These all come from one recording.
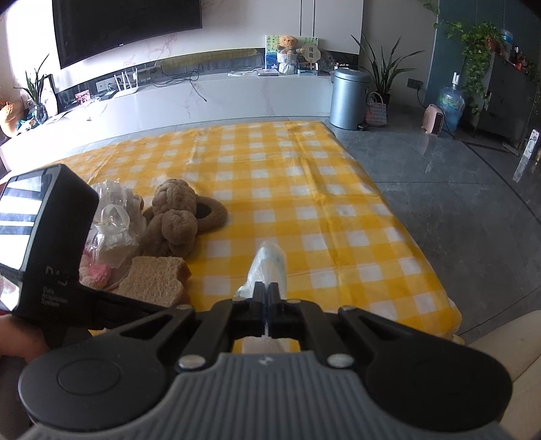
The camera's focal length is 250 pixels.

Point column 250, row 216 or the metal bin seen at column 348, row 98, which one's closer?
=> Point column 250, row 216 is closest.
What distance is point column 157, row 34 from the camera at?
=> Somewhere near 3.9 ft.
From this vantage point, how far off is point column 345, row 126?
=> Close to 4.9 ft.
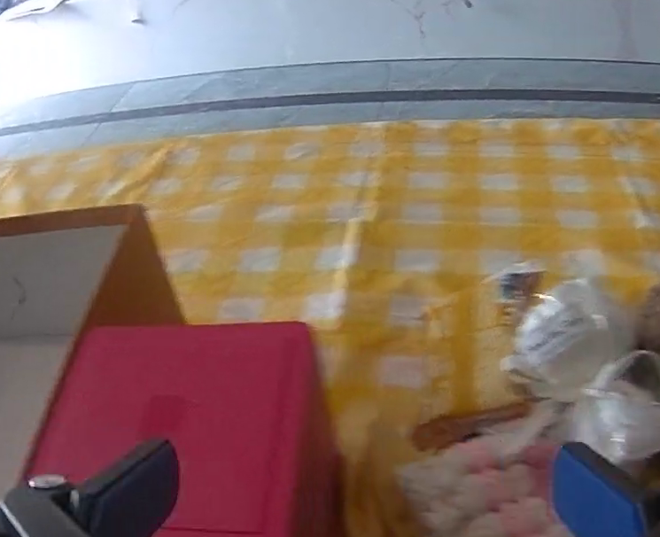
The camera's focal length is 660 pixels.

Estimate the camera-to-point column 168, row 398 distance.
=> 0.9 ft.
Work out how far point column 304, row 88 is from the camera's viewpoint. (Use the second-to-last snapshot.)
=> I'd say 4.9 ft.
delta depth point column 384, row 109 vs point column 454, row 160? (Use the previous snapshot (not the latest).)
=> About 0.7 ft further away.
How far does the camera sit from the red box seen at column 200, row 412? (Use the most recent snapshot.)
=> It's about 0.8 ft away.
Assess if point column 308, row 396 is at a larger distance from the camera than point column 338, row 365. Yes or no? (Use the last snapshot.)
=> no
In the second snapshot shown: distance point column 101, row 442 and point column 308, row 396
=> Straight line: 0.3 ft.
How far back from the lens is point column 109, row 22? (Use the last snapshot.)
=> Approximately 5.7 ft.
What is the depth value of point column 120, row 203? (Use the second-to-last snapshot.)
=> Depth: 0.9 ft.
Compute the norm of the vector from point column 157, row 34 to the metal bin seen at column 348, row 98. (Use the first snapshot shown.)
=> Just about 4.4 ft.
